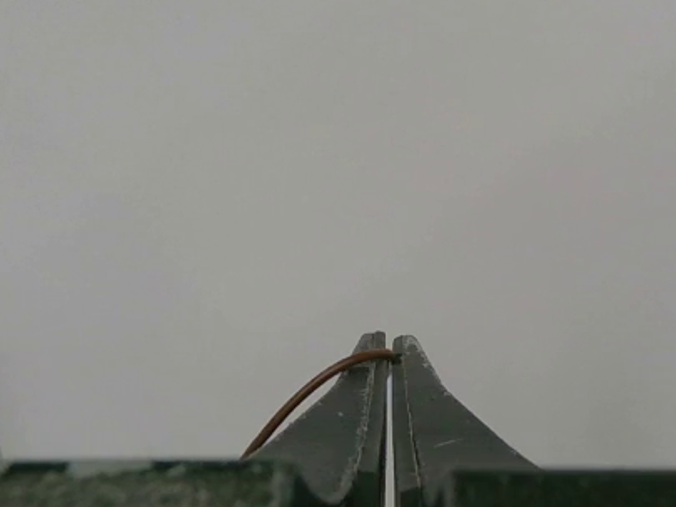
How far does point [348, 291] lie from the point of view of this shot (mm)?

The z-distance from the camera to point [348, 291] is 402 mm.

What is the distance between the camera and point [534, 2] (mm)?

The range from the camera to point [534, 2] is 302 mm.

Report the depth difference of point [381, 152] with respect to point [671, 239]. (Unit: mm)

How much farther point [381, 152] is than point [671, 239] from the camera: 66 mm.

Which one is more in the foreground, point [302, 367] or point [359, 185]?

Of point [302, 367] and point [359, 185], nearest the camera position is point [359, 185].

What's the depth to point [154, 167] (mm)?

Point [154, 167] has a depth from the camera of 455 mm.

